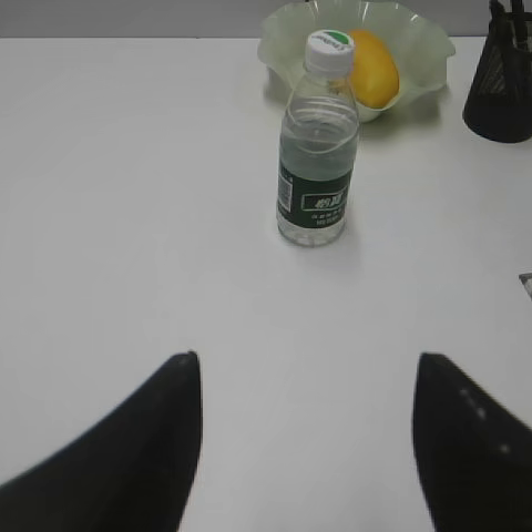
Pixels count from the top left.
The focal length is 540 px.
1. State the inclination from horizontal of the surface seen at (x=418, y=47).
57°
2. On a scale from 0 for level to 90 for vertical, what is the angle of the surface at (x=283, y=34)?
52°
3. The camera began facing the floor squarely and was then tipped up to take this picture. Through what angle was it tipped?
39°
